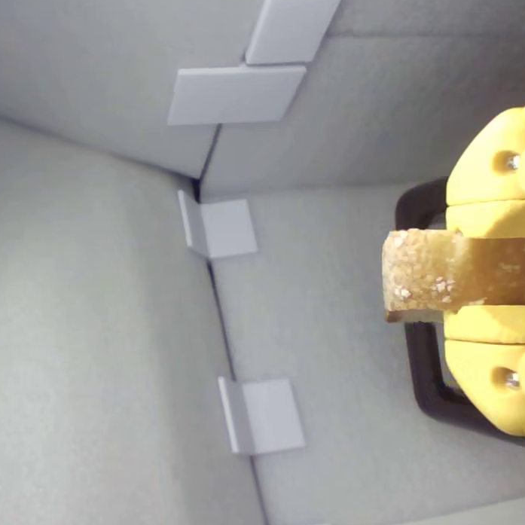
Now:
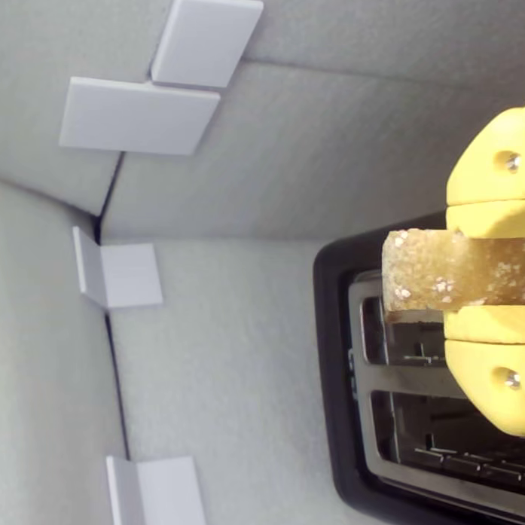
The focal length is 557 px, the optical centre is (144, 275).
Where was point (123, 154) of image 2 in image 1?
[220, 125]
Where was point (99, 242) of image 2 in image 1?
[199, 201]
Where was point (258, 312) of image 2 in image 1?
[345, 254]
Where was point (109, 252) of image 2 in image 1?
[209, 210]
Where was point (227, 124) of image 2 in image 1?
[312, 90]
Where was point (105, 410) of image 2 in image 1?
[214, 342]
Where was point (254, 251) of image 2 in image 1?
[340, 197]
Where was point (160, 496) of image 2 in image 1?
[264, 410]
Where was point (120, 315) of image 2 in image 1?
[221, 264]
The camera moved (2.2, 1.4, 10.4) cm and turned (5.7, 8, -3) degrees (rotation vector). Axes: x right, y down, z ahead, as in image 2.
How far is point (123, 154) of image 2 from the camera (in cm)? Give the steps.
Same point in image 1: (220, 125)
Lens distortion: small
With the camera's turn undone = (220, 125) rotated by (-5.7, -8, 3) degrees = (147, 186)
Shift in y = 186 − 154 = 32 px
Pixels from centre = 186 − 275 = -89 px
Depth = (focal length × move down − pixels from centre × move ahead) ÷ shift = (557 × 1.4 − (-89) × 10.4) ÷ 32 = (779.8 − (-925.6)) ÷ 32 = 1705.4 ÷ 32 = 53.3 cm
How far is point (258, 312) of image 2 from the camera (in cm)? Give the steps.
Same point in image 1: (345, 254)
Lens distortion: small
With the camera's turn undone = (345, 254) rotated by (-5.7, -8, 3) degrees = (260, 317)
Shift in y = 317 − 312 = 5 px, too small to triangulate
Depth by eye ≈ 65.1 cm
